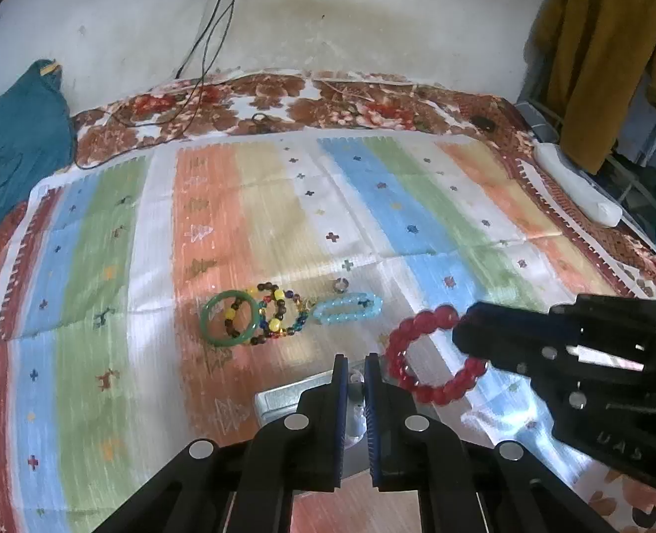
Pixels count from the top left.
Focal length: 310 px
Could you estimate how far the spot at (255, 454) is from the camera?
0.062 metres
Could you estimate how far the spot at (218, 474) is from the camera?
0.059 metres
Could you estimate how far the spot at (201, 219) is from the camera?
0.443 metres
